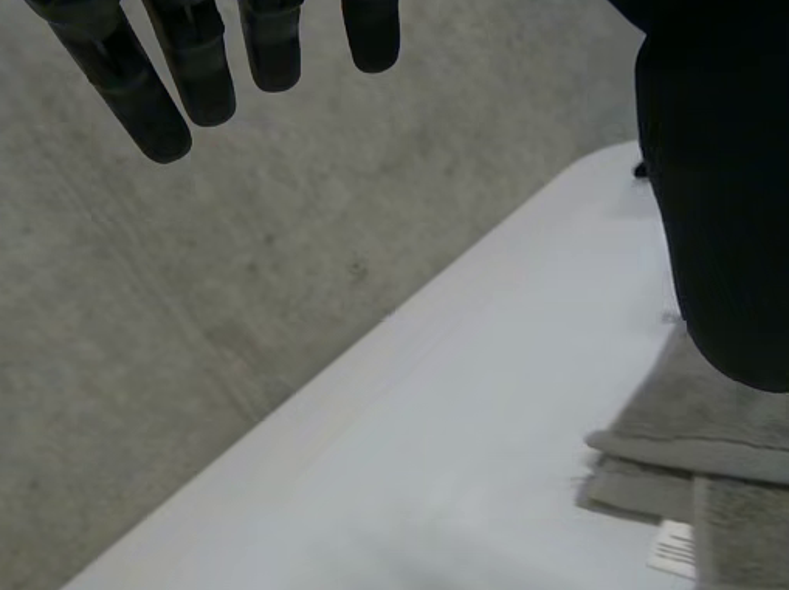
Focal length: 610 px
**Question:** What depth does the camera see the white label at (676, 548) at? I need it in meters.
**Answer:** The camera is 0.29 m from the white label at (676, 548).

